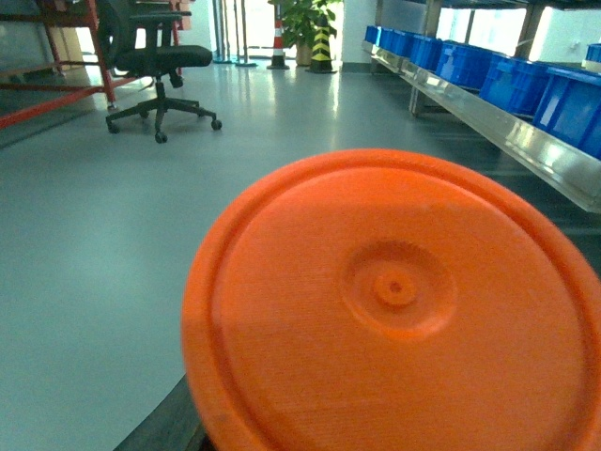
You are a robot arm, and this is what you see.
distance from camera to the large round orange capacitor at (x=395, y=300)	7.0 centimetres.
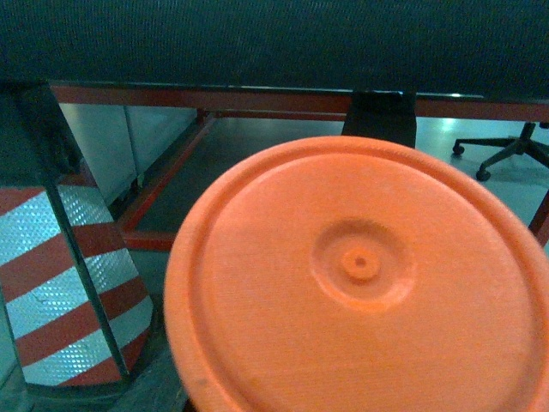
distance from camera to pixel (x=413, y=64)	14.6 centimetres.
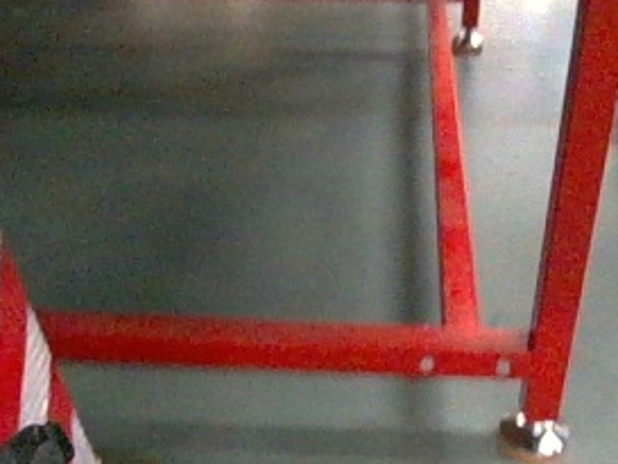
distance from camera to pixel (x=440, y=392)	109.2 centimetres.
